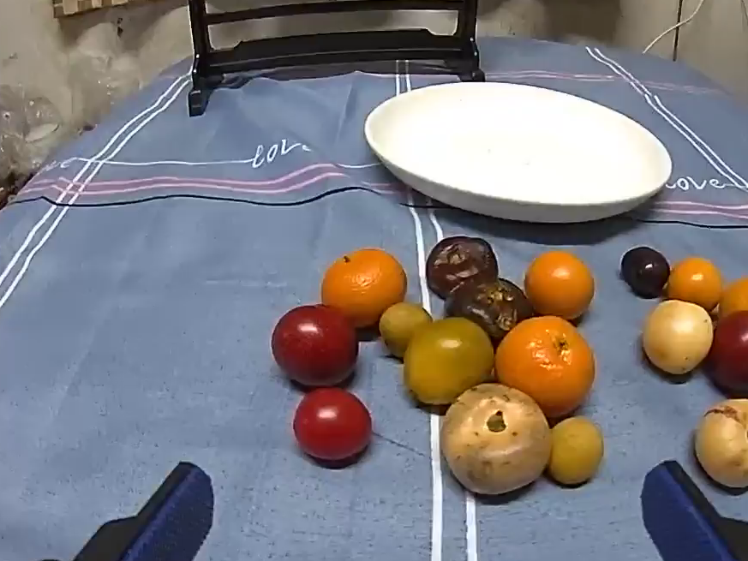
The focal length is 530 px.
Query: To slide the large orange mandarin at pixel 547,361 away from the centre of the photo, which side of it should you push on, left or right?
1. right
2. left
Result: 2.
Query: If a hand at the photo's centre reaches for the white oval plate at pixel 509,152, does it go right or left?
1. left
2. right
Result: 2.
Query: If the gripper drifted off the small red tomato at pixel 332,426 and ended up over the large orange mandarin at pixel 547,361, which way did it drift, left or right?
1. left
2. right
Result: 2.
